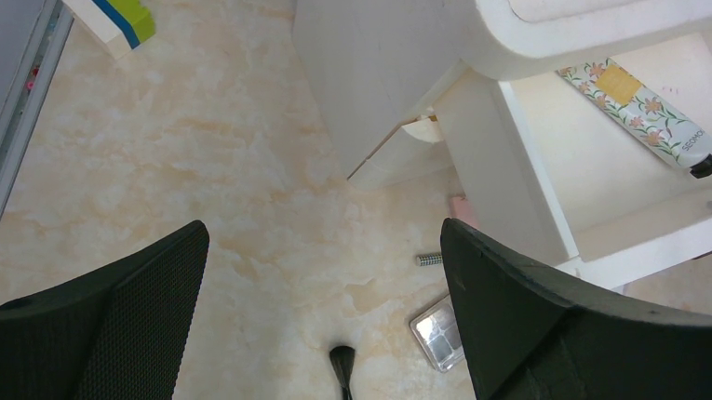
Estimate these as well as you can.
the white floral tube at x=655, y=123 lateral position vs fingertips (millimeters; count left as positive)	-210
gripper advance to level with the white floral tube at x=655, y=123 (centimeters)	11
